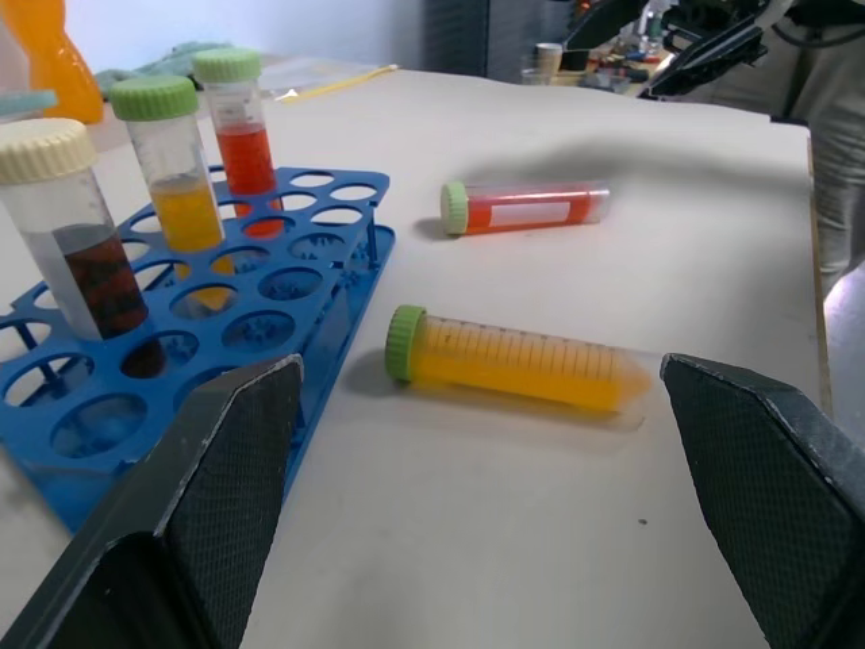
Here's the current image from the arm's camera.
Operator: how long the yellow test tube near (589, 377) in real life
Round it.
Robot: About 11 cm.
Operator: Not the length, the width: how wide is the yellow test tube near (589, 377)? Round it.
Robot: About 3 cm.
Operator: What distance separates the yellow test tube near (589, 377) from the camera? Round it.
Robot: About 21 cm.
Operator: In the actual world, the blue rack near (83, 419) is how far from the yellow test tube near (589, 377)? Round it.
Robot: About 19 cm.
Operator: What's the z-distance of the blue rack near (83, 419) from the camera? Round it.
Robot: About 19 cm.
